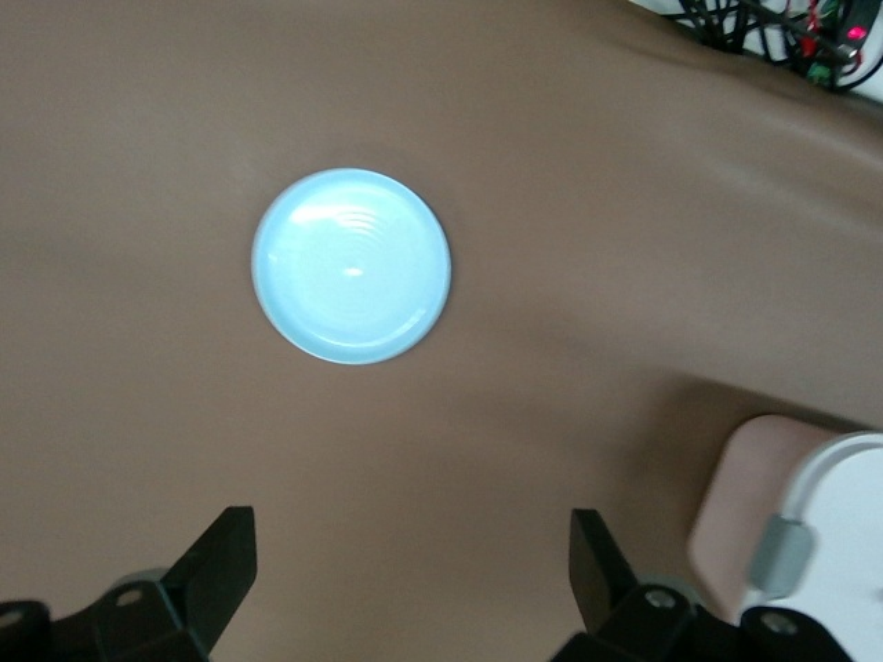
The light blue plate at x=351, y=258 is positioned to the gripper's left.
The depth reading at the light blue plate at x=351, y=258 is 20.5 inches.
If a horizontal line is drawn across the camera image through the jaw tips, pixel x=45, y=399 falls above it.
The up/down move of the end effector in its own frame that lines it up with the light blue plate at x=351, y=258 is 4.2 inches up.
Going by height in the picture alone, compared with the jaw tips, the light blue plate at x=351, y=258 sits higher.
